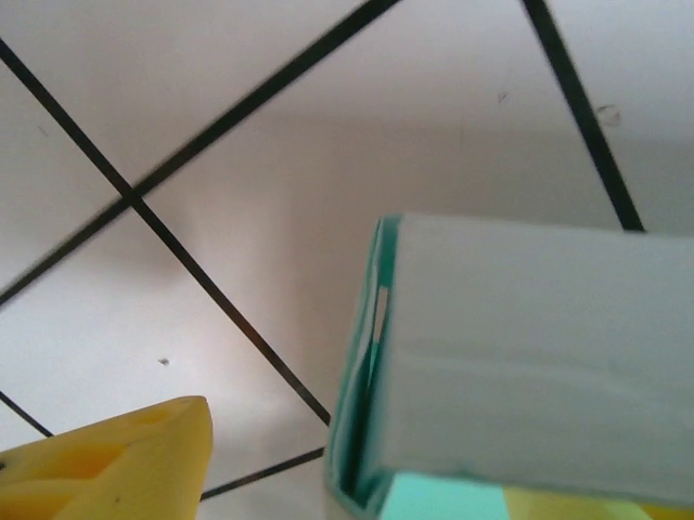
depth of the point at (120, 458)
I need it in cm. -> The camera is 6.6 centimetres from the point at (120, 458).
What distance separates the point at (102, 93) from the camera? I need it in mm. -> Around 100 millimetres.
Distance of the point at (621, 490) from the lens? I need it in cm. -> About 5.8 centimetres from the camera.
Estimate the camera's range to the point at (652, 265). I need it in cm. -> Maybe 9.8 centimetres.
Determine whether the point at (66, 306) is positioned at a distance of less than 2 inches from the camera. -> no
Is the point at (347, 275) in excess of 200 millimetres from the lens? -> no
